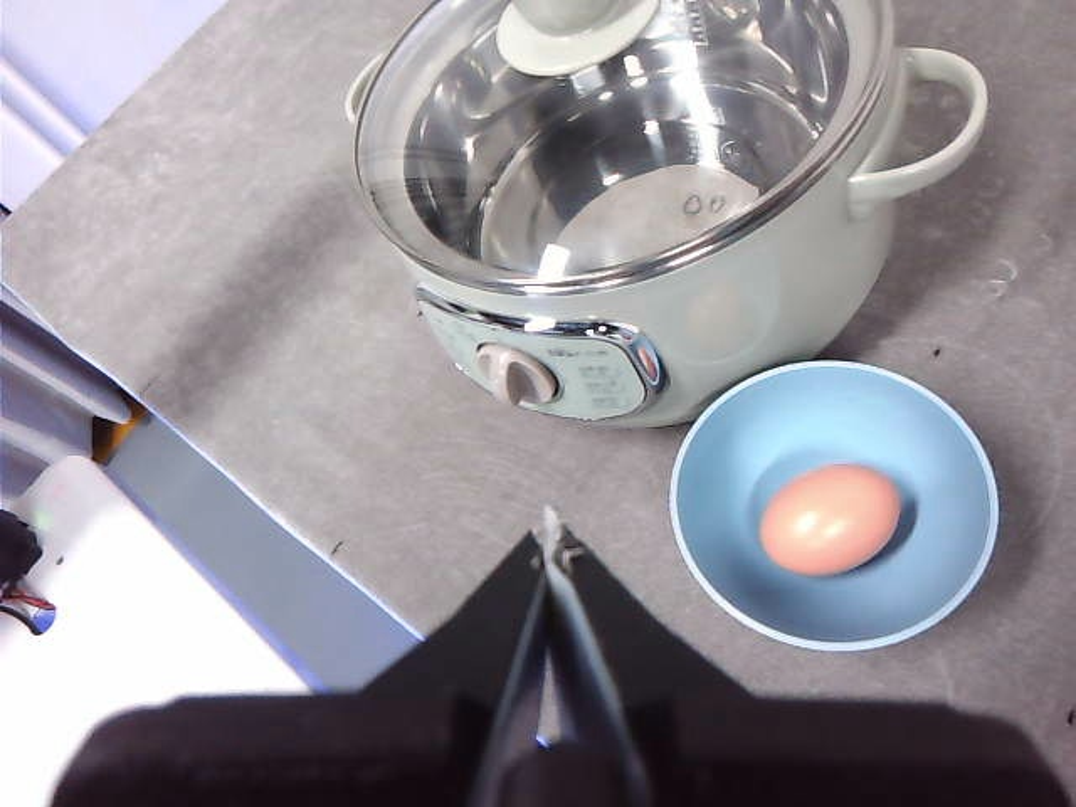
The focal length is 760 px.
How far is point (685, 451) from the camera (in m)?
0.329
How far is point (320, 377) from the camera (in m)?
0.496
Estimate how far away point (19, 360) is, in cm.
152.5
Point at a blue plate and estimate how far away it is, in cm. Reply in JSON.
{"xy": [722, 522], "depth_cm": 34.2}
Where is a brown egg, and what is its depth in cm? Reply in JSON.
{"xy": [828, 522], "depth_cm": 31.2}
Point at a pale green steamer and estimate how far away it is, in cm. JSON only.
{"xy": [675, 284], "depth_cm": 28.6}
